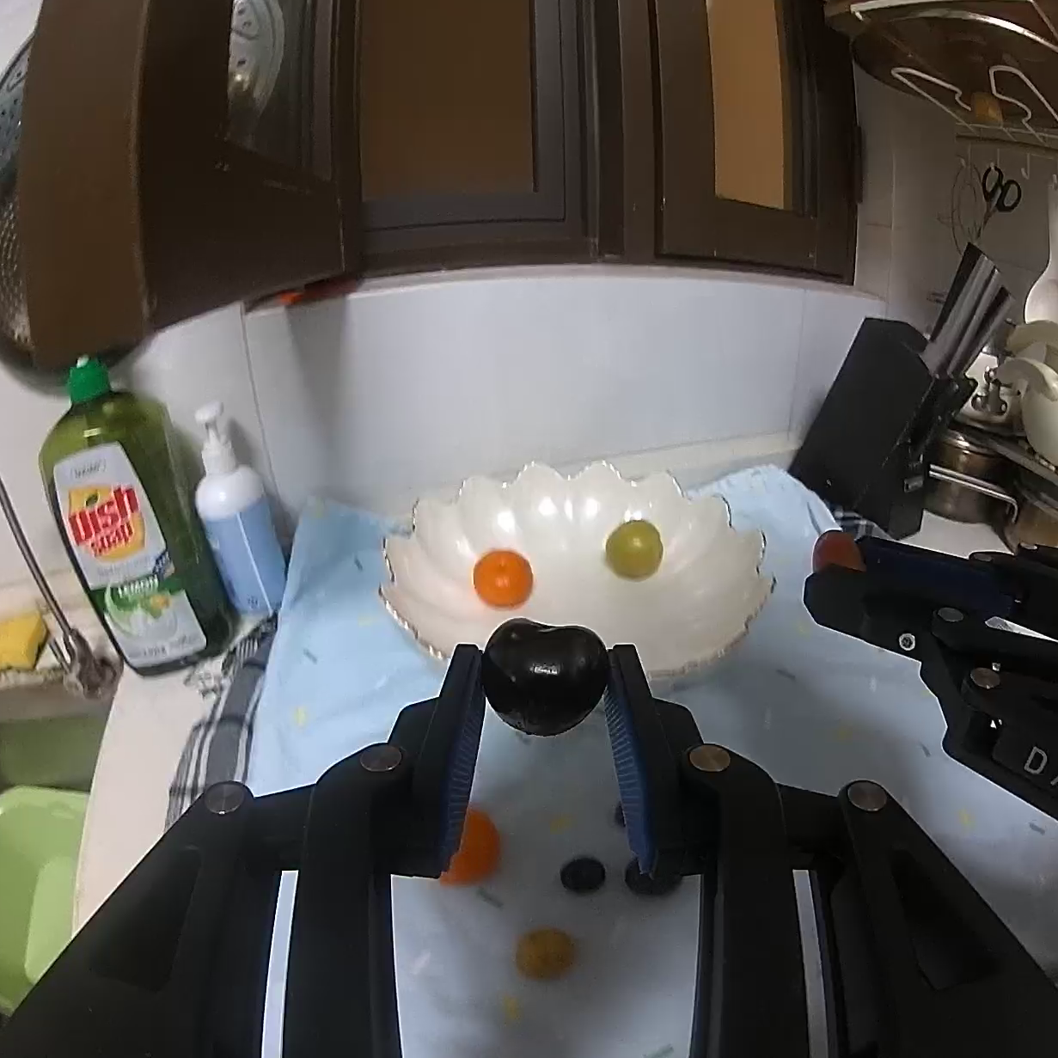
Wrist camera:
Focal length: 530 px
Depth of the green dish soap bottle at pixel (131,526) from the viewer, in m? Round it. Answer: 0.28m
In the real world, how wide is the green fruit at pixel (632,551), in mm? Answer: 49mm
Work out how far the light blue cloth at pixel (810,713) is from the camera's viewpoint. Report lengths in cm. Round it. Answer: 31cm
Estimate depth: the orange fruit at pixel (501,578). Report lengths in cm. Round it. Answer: 40cm
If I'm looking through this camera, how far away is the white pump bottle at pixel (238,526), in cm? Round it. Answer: 36cm
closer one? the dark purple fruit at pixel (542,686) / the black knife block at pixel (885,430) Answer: the dark purple fruit
